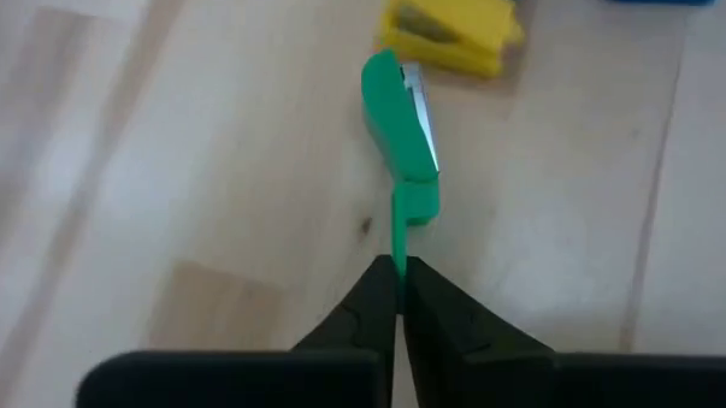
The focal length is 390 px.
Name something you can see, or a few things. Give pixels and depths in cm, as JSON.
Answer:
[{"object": "yellow stapler", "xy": [450, 30], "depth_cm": 10.9}, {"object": "green stapler remover", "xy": [400, 139], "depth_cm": 10.6}]

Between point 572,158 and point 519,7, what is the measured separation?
2.05 inches

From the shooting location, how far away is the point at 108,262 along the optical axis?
0.124m

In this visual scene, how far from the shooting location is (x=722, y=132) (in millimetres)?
111

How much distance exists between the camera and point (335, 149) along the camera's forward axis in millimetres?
123

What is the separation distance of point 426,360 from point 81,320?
0.110 meters

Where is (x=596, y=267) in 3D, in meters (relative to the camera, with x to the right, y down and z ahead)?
(0.064, 0.018, 0.107)

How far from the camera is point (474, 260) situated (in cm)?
11.2

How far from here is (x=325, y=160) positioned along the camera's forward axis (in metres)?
0.123

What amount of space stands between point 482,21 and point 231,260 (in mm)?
101

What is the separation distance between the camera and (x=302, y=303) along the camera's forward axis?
0.377 feet

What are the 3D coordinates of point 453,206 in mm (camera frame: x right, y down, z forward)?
(26, 1, 115)

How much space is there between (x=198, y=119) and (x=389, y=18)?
70mm

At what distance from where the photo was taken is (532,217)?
0.112m

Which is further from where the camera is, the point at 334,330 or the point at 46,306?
the point at 46,306

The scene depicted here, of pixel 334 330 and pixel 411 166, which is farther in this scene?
pixel 411 166

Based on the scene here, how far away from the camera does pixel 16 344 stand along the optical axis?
122mm

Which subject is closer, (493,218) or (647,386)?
(647,386)
